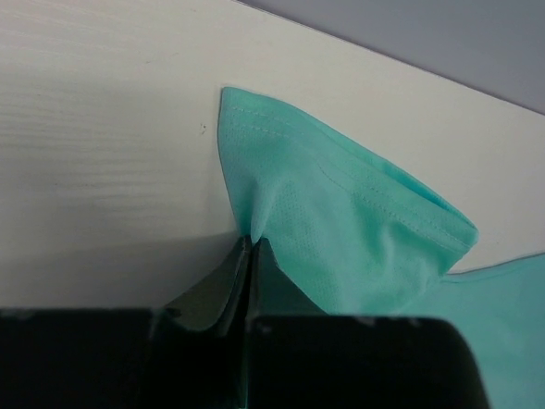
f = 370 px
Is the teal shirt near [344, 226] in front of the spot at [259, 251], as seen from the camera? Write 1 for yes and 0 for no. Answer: 0
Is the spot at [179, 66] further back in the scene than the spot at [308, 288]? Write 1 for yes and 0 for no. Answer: 0
